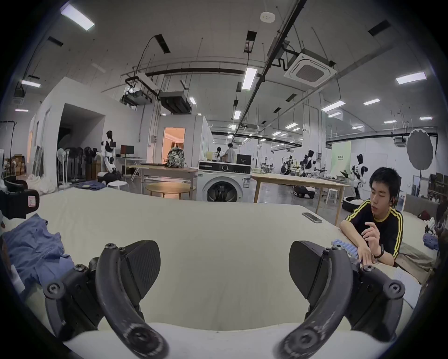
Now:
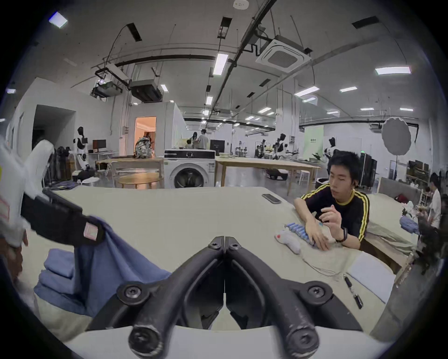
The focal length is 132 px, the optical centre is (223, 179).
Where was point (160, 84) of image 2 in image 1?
[189, 96]
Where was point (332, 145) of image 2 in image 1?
[360, 162]
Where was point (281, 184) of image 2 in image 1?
[308, 202]
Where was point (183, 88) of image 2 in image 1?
[211, 102]
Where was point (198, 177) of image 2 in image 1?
[230, 192]
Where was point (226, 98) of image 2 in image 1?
[253, 113]
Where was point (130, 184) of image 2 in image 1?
[158, 193]
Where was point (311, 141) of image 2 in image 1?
[339, 158]
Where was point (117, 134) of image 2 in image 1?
[146, 142]
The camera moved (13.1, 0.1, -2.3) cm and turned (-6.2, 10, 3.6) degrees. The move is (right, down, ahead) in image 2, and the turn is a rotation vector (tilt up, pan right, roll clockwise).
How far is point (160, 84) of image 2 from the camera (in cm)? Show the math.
Same point in image 1: (189, 96)
Lens distortion: too large to triangulate
Estimated depth ~ 613.9 cm
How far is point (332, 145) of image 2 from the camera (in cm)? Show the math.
Same point in image 1: (360, 162)
Lens distortion: too large to triangulate
Estimated depth ~ 278.5 cm
